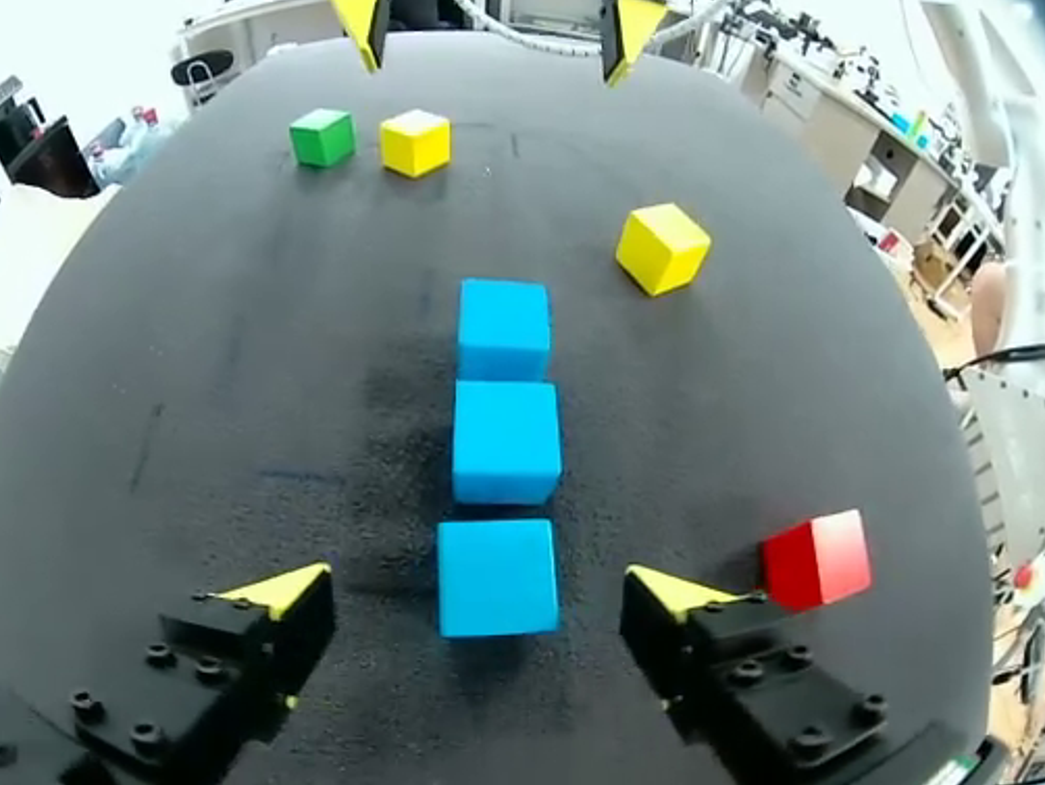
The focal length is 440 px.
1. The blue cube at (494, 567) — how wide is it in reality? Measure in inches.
1.2in, roughly.
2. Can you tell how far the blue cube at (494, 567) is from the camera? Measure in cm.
Maybe 10.7cm.
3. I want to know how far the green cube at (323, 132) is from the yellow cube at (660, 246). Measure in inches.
Around 8.2in, point to point.
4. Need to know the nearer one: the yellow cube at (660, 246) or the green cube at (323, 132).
That's the yellow cube.
